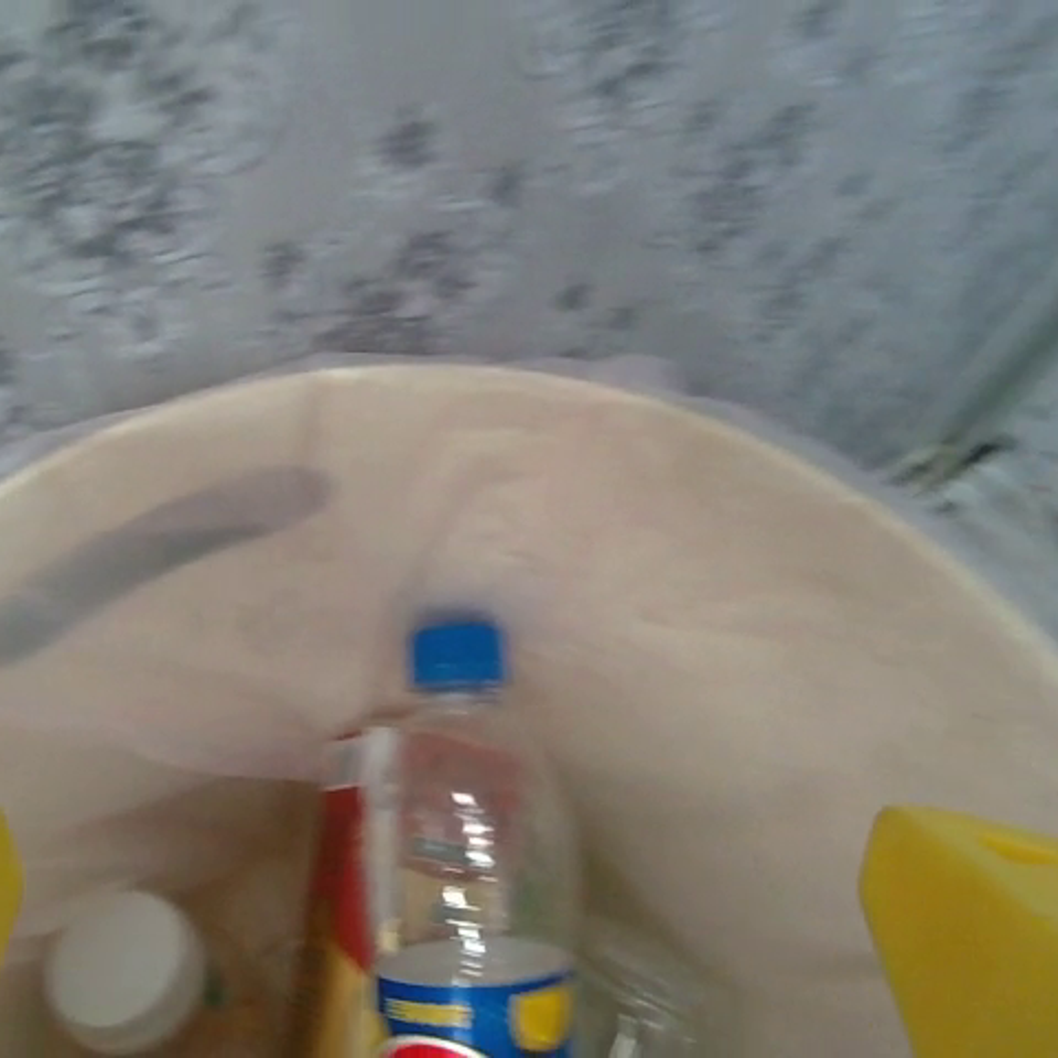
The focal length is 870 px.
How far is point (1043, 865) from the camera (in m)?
0.074
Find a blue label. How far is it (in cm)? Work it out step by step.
Pixel: (519, 1019)
Opposite edges: (382, 1013), (569, 1013)
Span in pixels = 569 - 382 = 187 px
True span: about 5.0 cm
Distance = focal length * true span / span in pixels = 870 * 5.0 / 187 = 23.3 cm
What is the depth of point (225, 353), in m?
0.189
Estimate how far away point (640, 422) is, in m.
0.195
